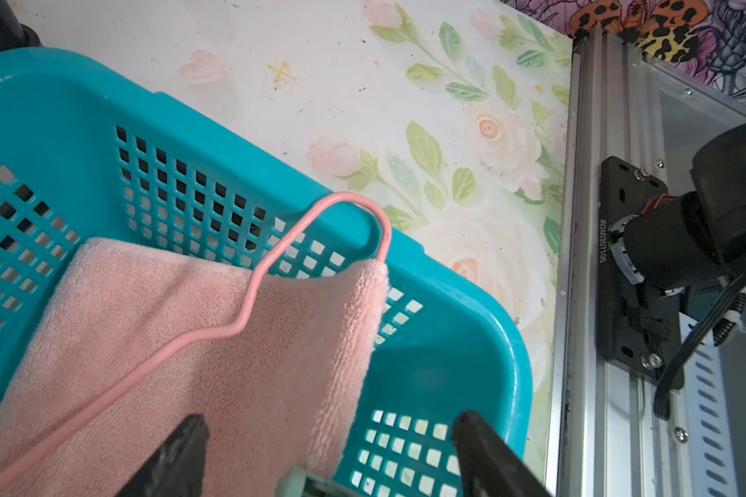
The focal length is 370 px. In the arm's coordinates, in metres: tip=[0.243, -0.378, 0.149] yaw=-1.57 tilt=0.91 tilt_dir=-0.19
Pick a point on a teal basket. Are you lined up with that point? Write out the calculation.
Teal basket: pixel (41, 156)
Going straight down, the gripper lands at: (316, 429)
Offset right in the image: about -0.128 m
Offset up in the image: about 0.109 m
Image right, in the arm's axes = (cos(yaw), sin(yaw)) = (cos(-1.57), sin(-1.57)) = (0.001, -1.000)
Image up, in the arm's axes = (-sin(yaw), cos(yaw)) = (1.000, 0.001)
Move = offset right * image right + offset up * image up = -0.128 * (0.001, -1.000) + 0.109 * (1.000, 0.001) = (0.109, 0.128) m
Goal = tip + move = (0.243, -0.378) + (0.109, 0.128) = (0.352, -0.250) m
Length of the move = sqrt(0.109^2 + 0.128^2) = 0.168 m
Lined up (within 0.02 m)? 0.168 >= 0.02, so no
